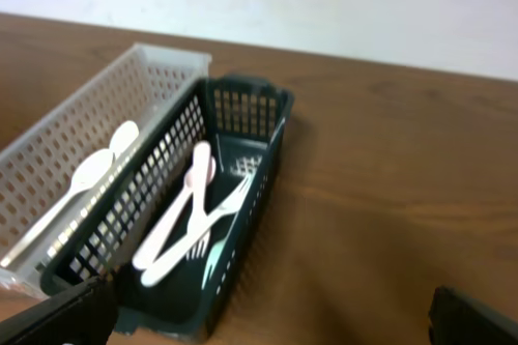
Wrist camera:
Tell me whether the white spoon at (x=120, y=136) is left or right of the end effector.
Left
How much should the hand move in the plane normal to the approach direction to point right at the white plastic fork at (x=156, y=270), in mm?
113 millimetres to the left, 143 millimetres down
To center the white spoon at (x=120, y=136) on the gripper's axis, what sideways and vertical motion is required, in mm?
201 millimetres to the left, 54 millimetres down
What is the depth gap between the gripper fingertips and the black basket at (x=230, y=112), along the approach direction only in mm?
363 millimetres
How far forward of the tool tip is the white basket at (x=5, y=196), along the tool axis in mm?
224 millimetres
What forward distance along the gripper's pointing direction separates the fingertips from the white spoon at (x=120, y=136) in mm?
357 millimetres
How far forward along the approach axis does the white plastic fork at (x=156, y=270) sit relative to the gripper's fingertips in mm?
193 millimetres
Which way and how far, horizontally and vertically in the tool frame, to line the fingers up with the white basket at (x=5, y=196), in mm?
266 millimetres to the left, 77 millimetres down
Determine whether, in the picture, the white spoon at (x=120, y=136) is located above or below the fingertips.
Above
